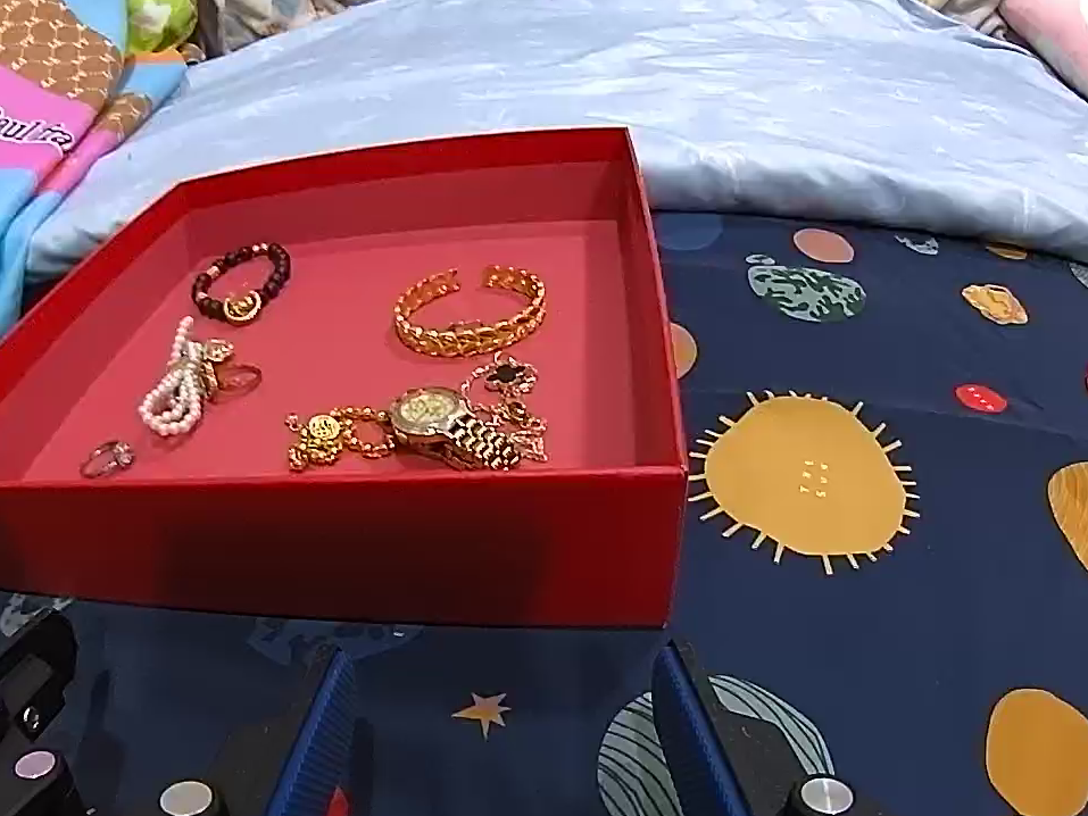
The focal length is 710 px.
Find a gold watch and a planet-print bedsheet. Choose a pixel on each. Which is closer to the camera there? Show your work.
Gold watch: at (431, 418), depth: about 20.1 cm
Planet-print bedsheet: at (994, 551), depth: about 16.1 cm
Comparison: 16.1 < 20.1
Closer: planet-print bedsheet
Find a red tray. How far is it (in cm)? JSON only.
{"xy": [210, 521], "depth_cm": 14.7}
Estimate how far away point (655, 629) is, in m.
0.16
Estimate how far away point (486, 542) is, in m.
0.14
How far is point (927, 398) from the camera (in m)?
0.21
